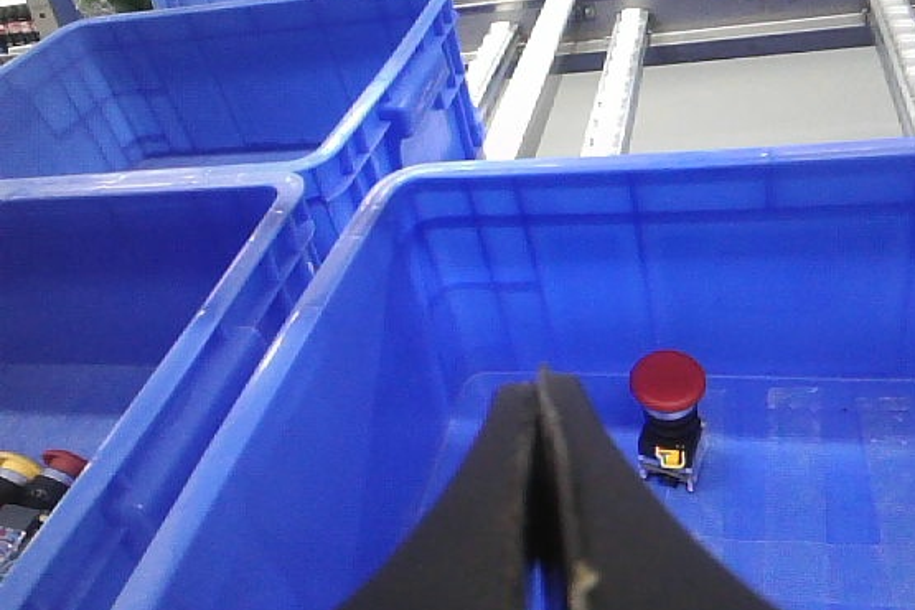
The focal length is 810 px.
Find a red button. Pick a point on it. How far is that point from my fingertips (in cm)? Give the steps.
Where the fingertips would meet: at (538, 441), depth ≈ 11.7 cm
Red button: at (668, 380), depth ≈ 40.4 cm
Forward = object depth − fingertip depth = 40.4 − 11.7 = 28.7 cm
Right of the fingertips ≈ 6.7 cm
Down from the fingertips ≈ 4.7 cm
Straight-line distance = √(forward² + right² + down²) = √(28.7² + 6.7² + 4.7²) = 29.8 cm
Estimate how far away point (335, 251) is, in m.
0.40
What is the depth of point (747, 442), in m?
0.45
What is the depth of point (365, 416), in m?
0.40
